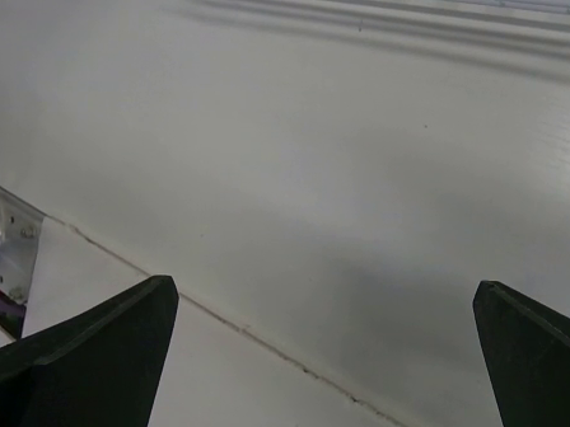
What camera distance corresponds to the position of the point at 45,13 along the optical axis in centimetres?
45.2

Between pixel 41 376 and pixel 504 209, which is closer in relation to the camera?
pixel 41 376

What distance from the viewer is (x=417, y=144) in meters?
0.269

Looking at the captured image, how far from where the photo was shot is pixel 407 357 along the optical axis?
0.897 feet

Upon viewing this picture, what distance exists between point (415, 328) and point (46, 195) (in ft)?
1.130

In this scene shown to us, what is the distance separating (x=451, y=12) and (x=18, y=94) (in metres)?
0.395

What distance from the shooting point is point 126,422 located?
0.385ft

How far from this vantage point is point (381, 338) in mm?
282

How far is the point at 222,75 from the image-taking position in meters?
0.344

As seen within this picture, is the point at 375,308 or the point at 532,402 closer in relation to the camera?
the point at 532,402

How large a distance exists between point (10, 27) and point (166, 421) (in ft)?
1.239

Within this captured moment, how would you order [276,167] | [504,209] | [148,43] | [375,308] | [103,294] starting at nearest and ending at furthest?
[504,209], [375,308], [276,167], [148,43], [103,294]

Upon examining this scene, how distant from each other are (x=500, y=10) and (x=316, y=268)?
0.572 ft

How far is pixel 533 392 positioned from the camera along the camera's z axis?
102 millimetres

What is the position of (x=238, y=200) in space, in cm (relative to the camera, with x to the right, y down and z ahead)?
(-3.0, -0.9, 33.7)

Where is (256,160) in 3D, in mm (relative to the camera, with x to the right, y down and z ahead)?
(-18, -34, 329)

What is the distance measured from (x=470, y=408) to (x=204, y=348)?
18.1 centimetres

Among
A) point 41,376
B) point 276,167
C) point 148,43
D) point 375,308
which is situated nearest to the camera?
point 41,376

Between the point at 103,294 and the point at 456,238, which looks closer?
the point at 456,238

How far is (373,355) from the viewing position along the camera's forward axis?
0.935 feet

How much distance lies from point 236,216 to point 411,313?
133mm

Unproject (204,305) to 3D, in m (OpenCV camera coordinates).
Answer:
(-0.056, 0.064, 0.355)

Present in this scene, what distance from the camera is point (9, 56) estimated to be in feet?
1.584
